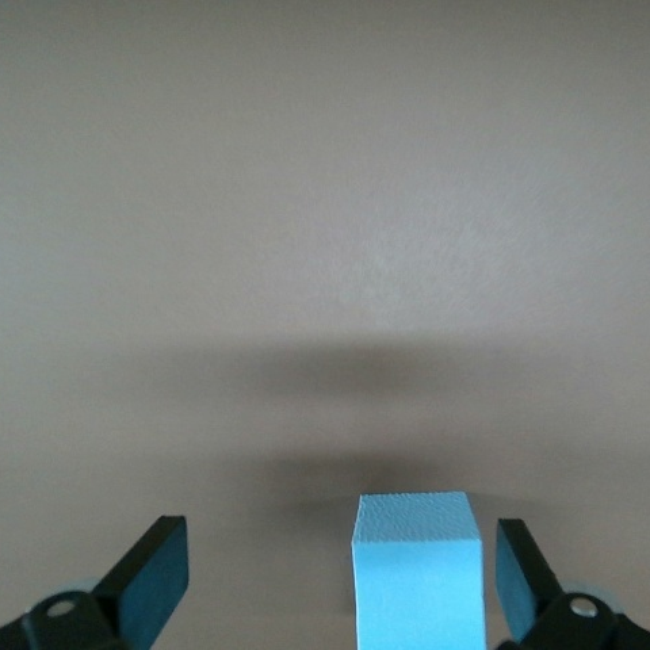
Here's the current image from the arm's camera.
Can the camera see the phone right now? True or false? false
